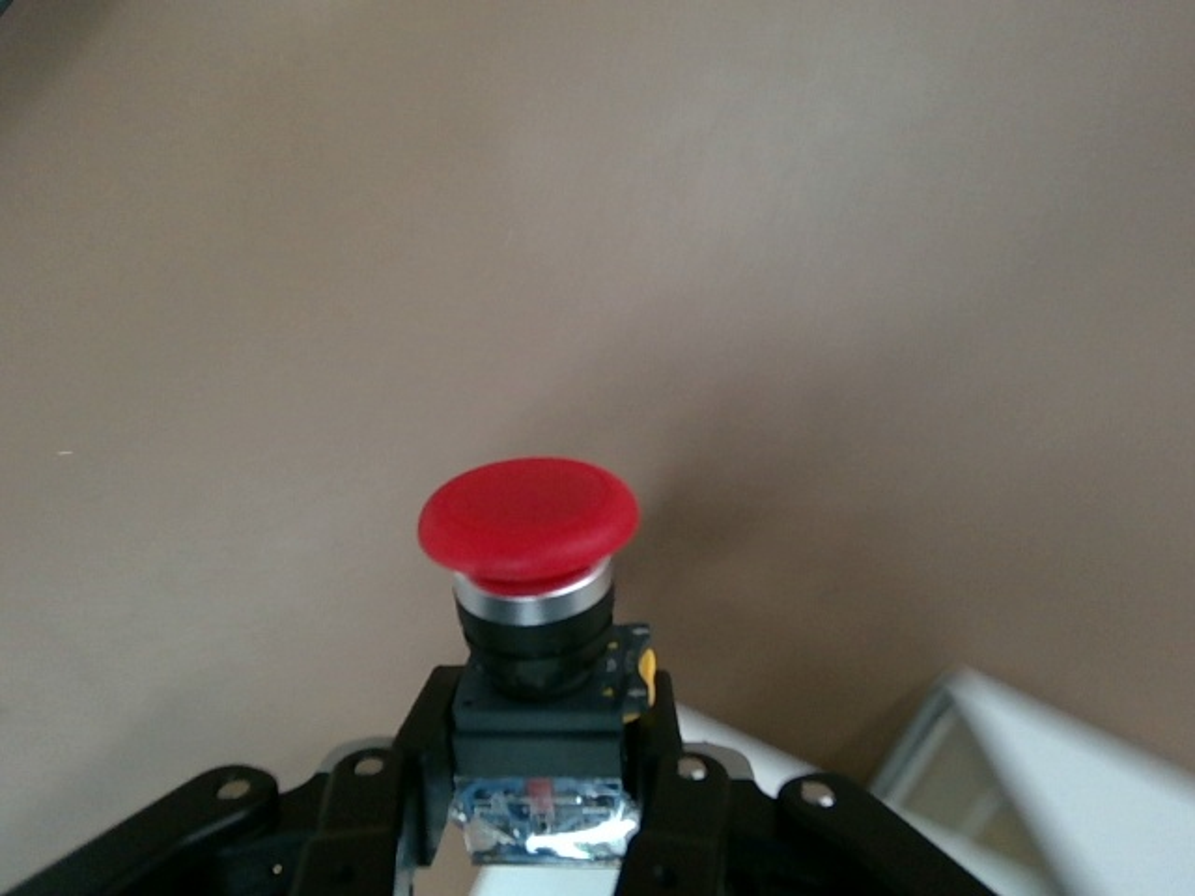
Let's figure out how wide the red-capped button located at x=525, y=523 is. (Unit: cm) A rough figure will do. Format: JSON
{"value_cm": 4}
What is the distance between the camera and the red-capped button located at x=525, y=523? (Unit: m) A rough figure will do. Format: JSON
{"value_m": 0.13}
